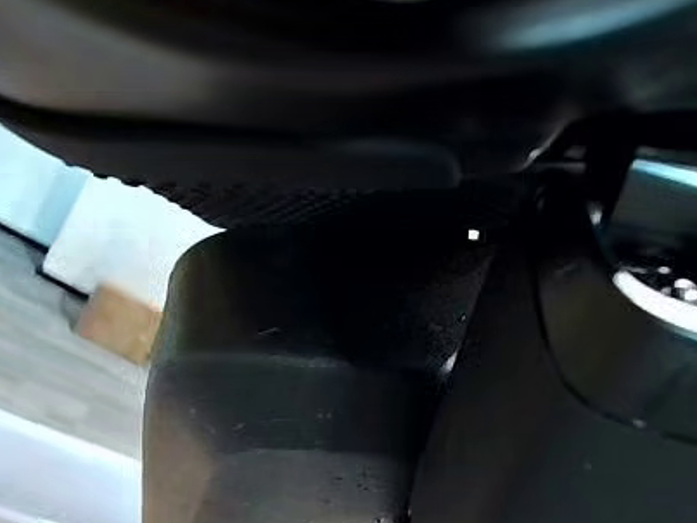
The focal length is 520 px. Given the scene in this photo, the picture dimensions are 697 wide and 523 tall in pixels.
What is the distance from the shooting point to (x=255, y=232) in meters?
0.095

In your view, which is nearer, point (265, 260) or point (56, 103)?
point (56, 103)

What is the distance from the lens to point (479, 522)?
61 millimetres

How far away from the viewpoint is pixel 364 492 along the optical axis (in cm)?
8.4

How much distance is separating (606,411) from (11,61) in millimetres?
68

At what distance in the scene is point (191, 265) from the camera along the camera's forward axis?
98mm

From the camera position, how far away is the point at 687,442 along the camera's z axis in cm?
5.1

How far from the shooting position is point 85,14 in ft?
0.164

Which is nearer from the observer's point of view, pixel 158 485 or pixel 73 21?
pixel 73 21

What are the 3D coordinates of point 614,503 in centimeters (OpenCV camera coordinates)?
(3.1, 2.8, 5.5)

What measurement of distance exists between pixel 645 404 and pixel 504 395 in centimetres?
1.6

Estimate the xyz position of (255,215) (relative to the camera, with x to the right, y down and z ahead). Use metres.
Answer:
(-0.014, -0.007, 0.086)

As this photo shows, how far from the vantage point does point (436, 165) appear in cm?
5.6

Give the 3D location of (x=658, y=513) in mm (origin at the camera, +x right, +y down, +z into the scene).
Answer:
(36, 29, 54)

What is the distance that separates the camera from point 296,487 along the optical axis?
0.279 ft

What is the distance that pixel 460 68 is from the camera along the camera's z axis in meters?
0.048

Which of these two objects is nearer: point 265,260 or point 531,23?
point 531,23

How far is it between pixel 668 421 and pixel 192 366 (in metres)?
0.067

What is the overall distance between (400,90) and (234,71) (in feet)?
0.049

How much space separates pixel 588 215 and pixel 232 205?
51 mm

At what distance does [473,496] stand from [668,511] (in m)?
0.022
